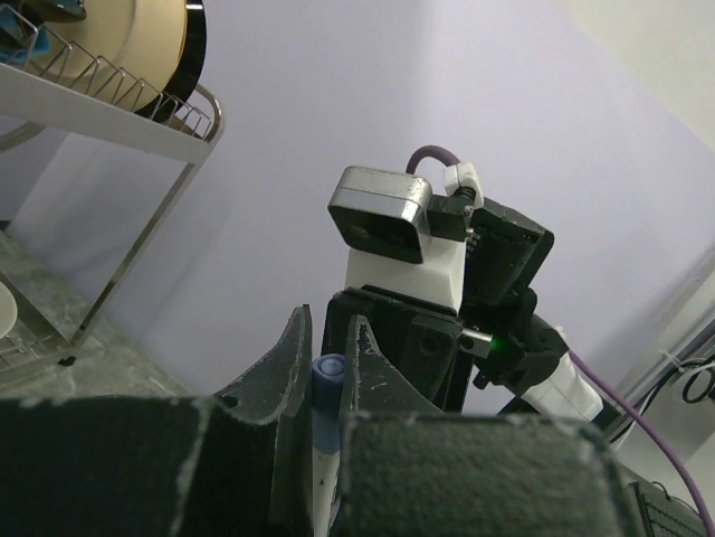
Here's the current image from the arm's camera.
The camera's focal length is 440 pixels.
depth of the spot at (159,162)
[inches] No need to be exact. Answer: The camera is 30 in from the spot at (159,162).
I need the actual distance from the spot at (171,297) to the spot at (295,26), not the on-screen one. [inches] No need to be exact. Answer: Best guess: 20 in.
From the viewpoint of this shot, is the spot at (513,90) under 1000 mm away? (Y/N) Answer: Y
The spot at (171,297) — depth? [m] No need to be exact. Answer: Around 0.78 m.
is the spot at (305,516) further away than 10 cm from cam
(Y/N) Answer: N
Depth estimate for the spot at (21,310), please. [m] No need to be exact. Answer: 0.58 m, roughly.
